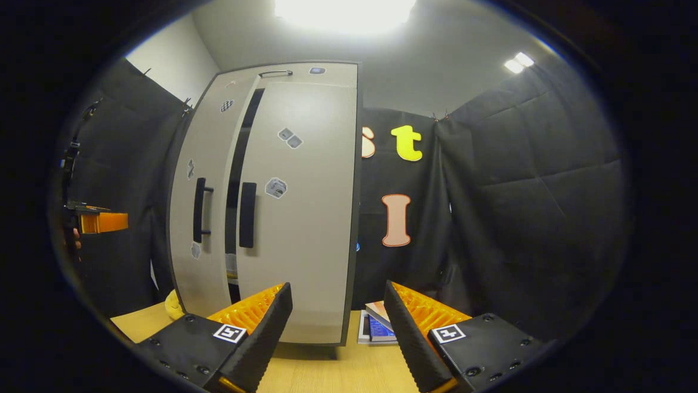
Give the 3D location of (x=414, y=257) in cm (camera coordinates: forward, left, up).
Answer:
(99.6, -38.2, -39.7)

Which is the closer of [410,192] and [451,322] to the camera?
[451,322]

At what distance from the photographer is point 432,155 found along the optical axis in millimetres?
1082

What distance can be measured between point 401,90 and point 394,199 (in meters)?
0.86

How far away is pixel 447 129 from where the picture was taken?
97.3cm

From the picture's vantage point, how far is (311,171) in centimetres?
39.3

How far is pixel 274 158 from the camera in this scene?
0.37m

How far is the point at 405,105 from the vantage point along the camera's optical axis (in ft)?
3.60

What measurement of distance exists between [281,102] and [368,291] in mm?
1042

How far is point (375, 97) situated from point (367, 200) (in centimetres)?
78.1

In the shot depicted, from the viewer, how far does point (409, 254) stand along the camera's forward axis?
3.258ft

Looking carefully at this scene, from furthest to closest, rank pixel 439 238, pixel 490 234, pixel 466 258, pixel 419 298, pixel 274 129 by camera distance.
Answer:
pixel 439 238 > pixel 466 258 > pixel 490 234 > pixel 274 129 > pixel 419 298

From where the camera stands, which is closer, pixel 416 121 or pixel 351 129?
pixel 351 129

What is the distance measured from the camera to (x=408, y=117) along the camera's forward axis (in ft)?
3.63

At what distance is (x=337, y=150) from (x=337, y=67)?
1.162 ft

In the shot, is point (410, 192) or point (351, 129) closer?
point (351, 129)

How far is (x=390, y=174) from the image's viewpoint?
1.03 metres

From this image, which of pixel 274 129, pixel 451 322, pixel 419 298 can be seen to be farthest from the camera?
pixel 274 129

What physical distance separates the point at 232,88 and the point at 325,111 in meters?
0.34

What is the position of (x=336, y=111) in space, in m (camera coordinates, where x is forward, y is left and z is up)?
(0.430, 0.029, 0.240)

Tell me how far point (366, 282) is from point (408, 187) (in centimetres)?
64.8

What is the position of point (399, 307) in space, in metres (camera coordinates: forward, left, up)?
(0.099, -0.034, -0.080)

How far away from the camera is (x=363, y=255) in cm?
94.5
